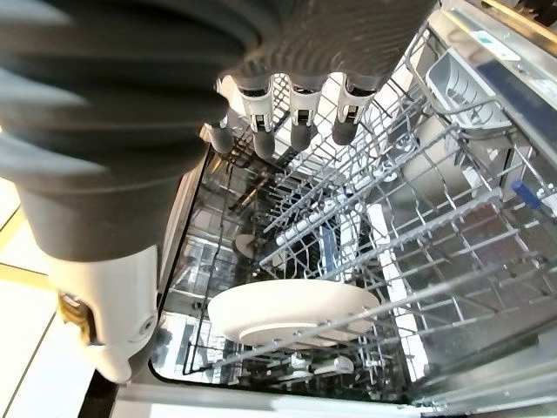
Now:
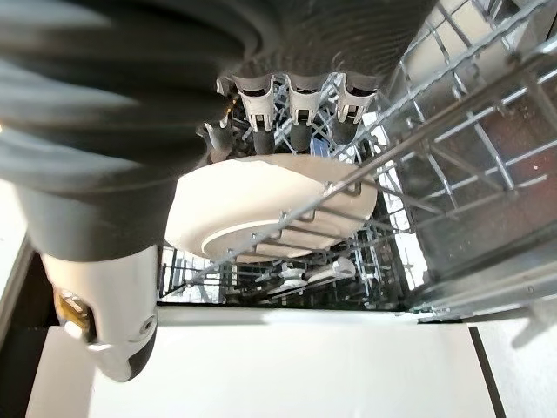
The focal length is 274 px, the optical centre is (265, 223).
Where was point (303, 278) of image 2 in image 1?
[309, 370]
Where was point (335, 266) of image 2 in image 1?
[336, 362]
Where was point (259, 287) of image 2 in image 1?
[269, 371]
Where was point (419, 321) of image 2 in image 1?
[421, 416]
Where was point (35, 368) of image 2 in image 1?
out of view
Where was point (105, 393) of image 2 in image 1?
out of view
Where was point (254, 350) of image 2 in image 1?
out of view
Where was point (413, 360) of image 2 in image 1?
out of view
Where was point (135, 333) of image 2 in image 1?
on the gripper
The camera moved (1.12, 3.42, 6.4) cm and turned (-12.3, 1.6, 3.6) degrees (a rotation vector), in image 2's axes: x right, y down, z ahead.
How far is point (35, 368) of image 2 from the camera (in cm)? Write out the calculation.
Same point in image 1: out of view, so can't triangulate
Depth by eye ≈ 18.4 cm
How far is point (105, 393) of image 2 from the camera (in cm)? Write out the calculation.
Same point in image 1: out of view, so can't triangulate
Depth by eye ≈ 19.0 cm
